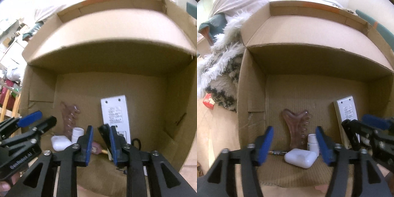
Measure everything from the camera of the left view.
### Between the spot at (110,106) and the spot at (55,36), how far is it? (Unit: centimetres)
17.1

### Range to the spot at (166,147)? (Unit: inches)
3.9

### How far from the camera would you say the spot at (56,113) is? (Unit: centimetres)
23.3

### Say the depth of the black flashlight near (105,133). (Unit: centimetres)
14.0

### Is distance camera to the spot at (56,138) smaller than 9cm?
No.

